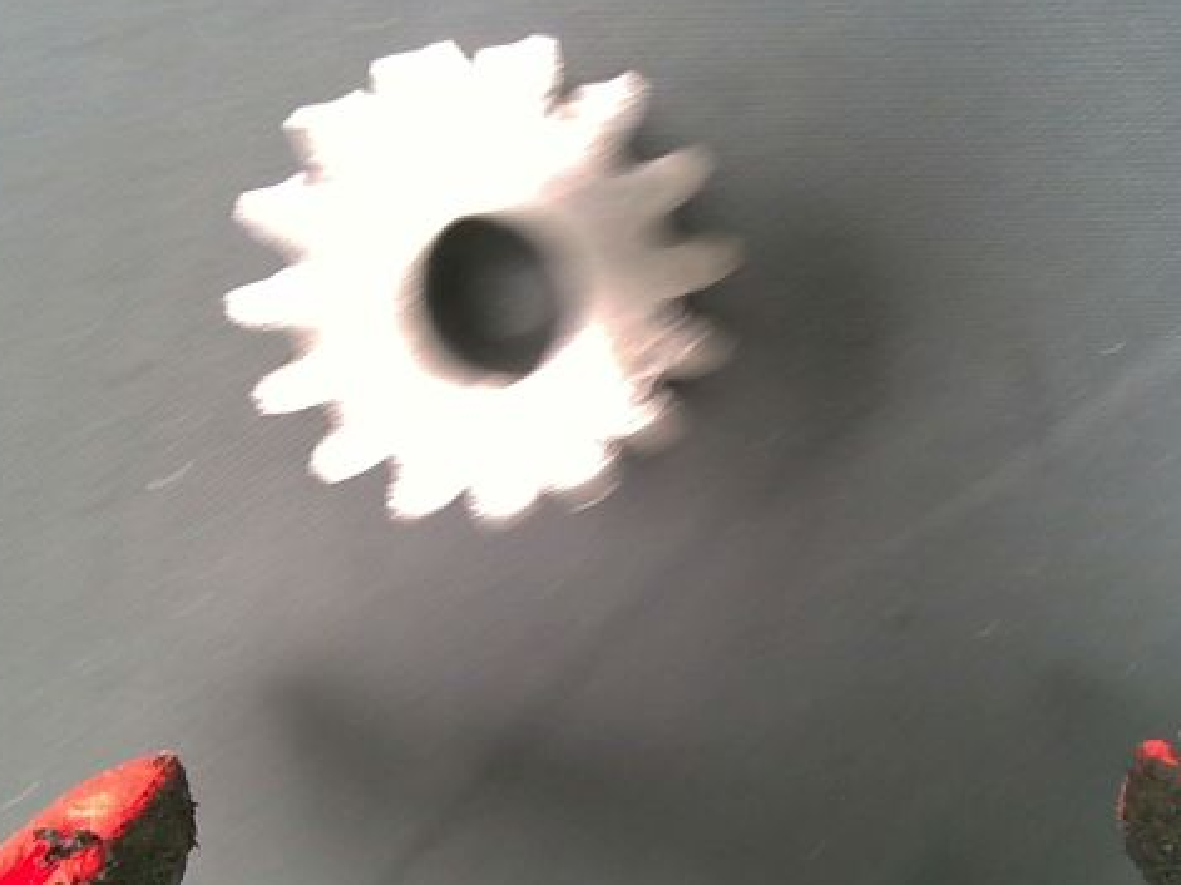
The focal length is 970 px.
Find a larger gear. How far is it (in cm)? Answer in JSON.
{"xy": [455, 139], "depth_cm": 8.3}
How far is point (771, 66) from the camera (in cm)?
10.4
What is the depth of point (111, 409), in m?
0.116
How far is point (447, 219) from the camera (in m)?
0.085
